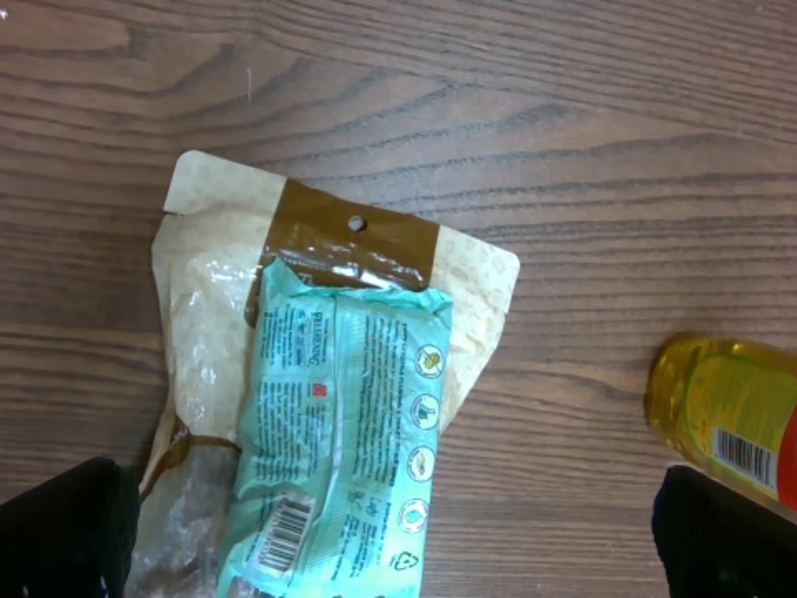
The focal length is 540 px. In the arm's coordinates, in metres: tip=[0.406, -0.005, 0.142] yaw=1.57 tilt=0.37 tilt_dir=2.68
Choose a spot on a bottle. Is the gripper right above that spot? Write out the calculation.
Bottle: at (784, 442)
Spot straight below the gripper: (334, 356)
Error right in the image ≈ 0.168 m
Error up in the image ≈ -0.031 m
Image right, in the arm's axes = (cos(yaw), sin(yaw)) = (cos(1.57), sin(1.57)) = (0.001, 1.000)
Image up, in the arm's axes = (-sin(yaw), cos(yaw)) = (-1.000, 0.001)
Move = error right × image right + error up × image up = 0.168 × (0.001, 1.000) + (-0.031) × (-1.000, 0.001) = (0.031, 0.168) m
Goal = tip + move = (0.406, -0.005) + (0.031, 0.168) = (0.437, 0.163) m
Length of the move = √(0.031² + 0.168²) = 0.171 m
Lined up (within 0.02 m)? 0.171 ≥ 0.02, so no
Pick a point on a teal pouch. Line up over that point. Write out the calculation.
Teal pouch: at (346, 431)
Spot straight below the gripper: (334, 356)
Error right in the image ≈ 0.004 m
Error up in the image ≈ -0.027 m
Image right, in the arm's axes = (cos(yaw), sin(yaw)) = (cos(1.57), sin(1.57)) = (0.001, 1.000)
Image up, in the arm's axes = (-sin(yaw), cos(yaw)) = (-1.000, 0.001)
Move = error right × image right + error up × image up = 0.004 × (0.001, 1.000) + (-0.027) × (-1.000, 0.001) = (0.027, 0.004) m
Goal = tip + move = (0.406, -0.005) + (0.027, 0.004) = (0.433, -0.001) m
Length of the move = √(0.027² + 0.004²) = 0.027 m
Lined up already (within 0.02 m)? 0.027 ≥ 0.02, so no
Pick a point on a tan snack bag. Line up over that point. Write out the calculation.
Tan snack bag: at (215, 314)
Spot straight below the gripper: (334, 356)
Error right in the image ≈ -0.044 m
Error up in the image ≈ 0.014 m
Image right, in the arm's axes = (cos(yaw), sin(yaw)) = (cos(1.57), sin(1.57)) = (0.001, 1.000)
Image up, in the arm's axes = (-sin(yaw), cos(yaw)) = (-1.000, 0.001)
Move = error right × image right + error up × image up = -0.044 × (0.001, 1.000) + 0.014 × (-1.000, 0.001) = (-0.014, -0.044) m
Goal = tip + move = (0.406, -0.005) + (-0.014, -0.044) = (0.392, -0.049) m
Length of the move = √((-0.014)² + (-0.044)²) = 0.046 m
Lined up already (within 0.02 m)? 0.046 ≥ 0.02, so no
